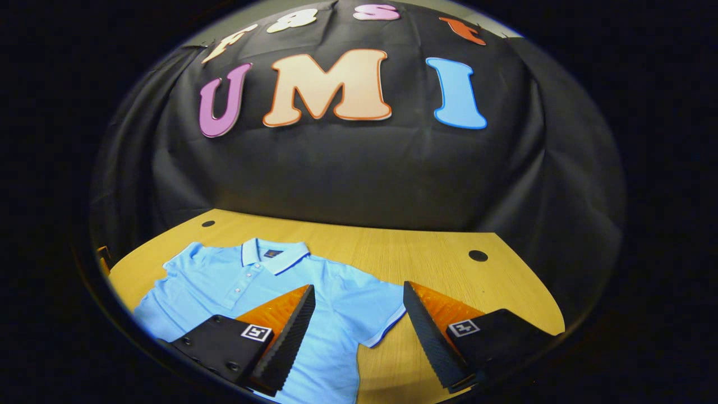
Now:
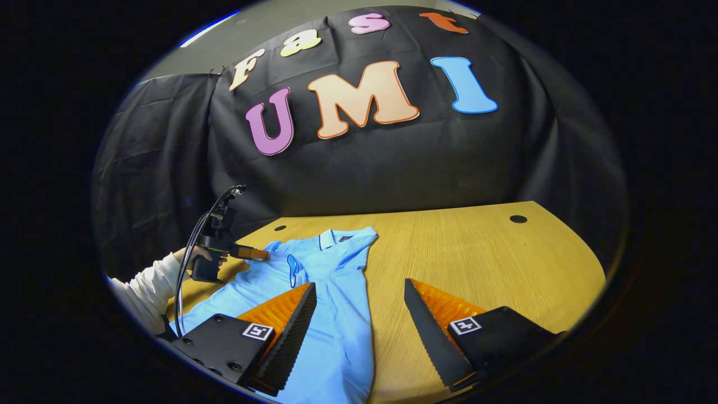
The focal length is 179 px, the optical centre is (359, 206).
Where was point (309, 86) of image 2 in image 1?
[274, 64]
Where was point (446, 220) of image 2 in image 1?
[393, 246]
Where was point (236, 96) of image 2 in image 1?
[204, 69]
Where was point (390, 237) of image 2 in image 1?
[323, 261]
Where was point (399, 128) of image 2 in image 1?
[362, 128]
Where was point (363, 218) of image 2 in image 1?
[301, 226]
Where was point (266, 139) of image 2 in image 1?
[211, 118]
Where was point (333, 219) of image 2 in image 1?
[267, 222]
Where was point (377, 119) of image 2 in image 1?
[338, 113]
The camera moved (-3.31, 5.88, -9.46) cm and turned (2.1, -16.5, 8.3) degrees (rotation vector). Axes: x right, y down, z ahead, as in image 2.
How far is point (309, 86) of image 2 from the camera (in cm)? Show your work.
In image 1: (274, 64)
Lens distortion: too large to triangulate
Depth ≈ 52.7 cm
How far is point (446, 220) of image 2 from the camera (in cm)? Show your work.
In image 1: (393, 246)
Lens distortion: too large to triangulate
Depth ≈ 47.6 cm
